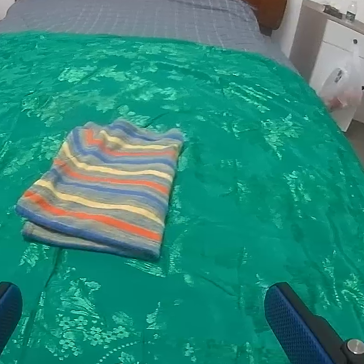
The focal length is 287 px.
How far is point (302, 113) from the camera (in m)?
0.633
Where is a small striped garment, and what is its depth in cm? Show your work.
Position in the image: (107, 187)
Opposite edges: (42, 175), (169, 198)
Span in pixels = sqrt((169 - 42)^2 + (198 - 175)^2) = 129 px
Actual span: about 18.2 cm
Distance = focal length * actual span / span in pixels = 287 * 18.2 / 129 = 40.5 cm
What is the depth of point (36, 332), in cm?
27.9
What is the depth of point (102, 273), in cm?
33.4
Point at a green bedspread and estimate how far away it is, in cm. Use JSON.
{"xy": [231, 170], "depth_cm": 48.0}
